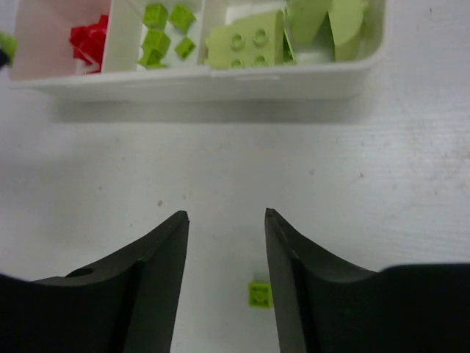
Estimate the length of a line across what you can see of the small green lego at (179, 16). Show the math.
Physical span ≈ 1.8 cm
Endpoints: (172, 12), (190, 24)
Span in pixels = √((190 − 172)² + (24 − 12)²) = 22 px
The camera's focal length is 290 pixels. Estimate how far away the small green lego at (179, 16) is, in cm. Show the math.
Distance from the camera = focal length × physical span ÷ span in pixels = 290 × 1.8 ÷ 22 = 23.7 cm
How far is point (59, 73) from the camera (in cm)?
28.3
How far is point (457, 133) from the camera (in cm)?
17.7
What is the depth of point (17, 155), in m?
0.325
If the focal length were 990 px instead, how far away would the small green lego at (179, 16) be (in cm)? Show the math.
Distance from the camera = focal length × physical span ÷ span in pixels = 990 × 1.8 ÷ 22 = 81.0 cm
